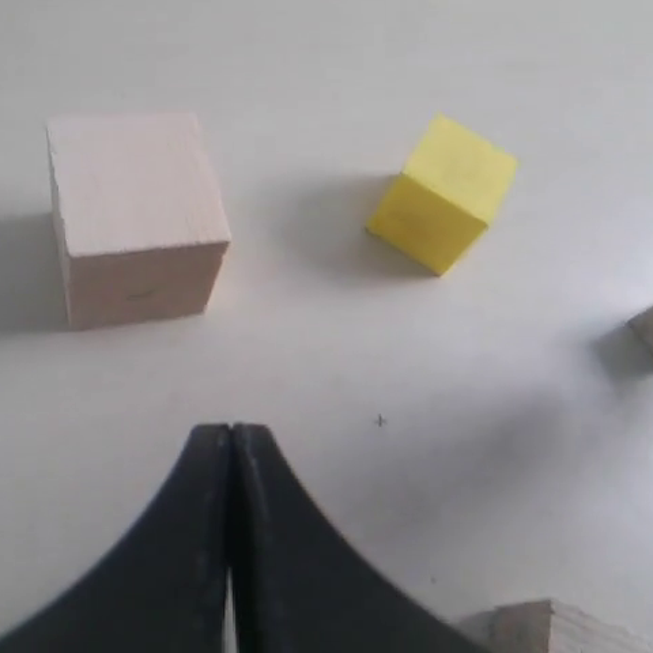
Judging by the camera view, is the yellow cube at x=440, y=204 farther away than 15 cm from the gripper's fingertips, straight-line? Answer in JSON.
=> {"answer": true}
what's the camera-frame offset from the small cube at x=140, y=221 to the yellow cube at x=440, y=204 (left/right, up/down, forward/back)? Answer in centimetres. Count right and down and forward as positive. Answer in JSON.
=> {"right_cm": 16.8, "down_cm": -1.8, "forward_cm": 7.5}
